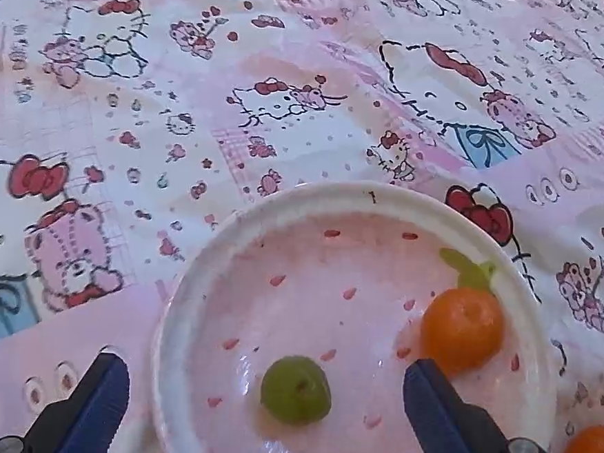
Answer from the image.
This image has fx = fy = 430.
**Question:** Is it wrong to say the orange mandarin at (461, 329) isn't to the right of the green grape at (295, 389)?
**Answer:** Yes.

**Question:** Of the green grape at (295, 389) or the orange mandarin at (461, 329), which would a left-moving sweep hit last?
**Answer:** The green grape.

